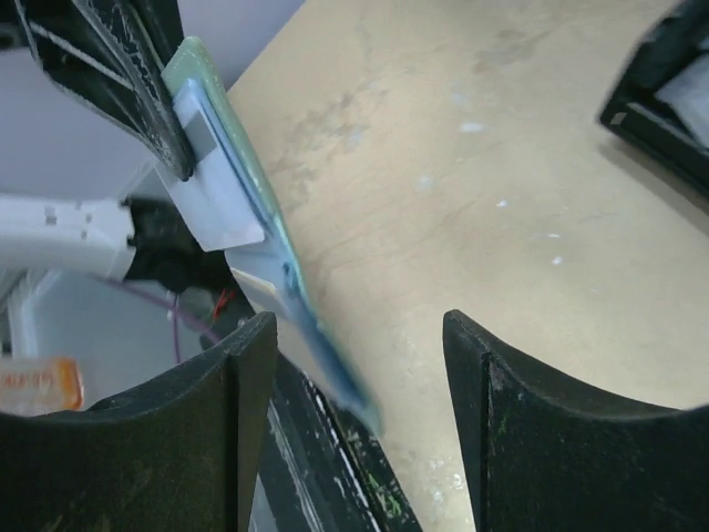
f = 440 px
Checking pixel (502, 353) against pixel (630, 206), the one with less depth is pixel (502, 353).
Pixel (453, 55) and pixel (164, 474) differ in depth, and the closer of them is pixel (164, 474).
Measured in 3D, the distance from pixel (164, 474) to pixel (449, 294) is 361 mm.
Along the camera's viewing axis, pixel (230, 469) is 97 mm out.
